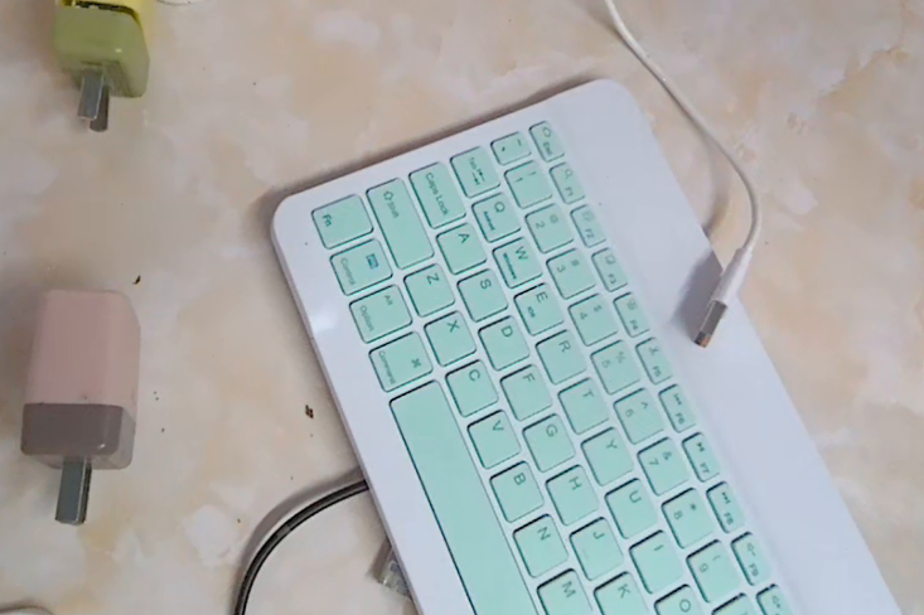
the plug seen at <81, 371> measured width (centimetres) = 2.9
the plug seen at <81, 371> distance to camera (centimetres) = 23.8
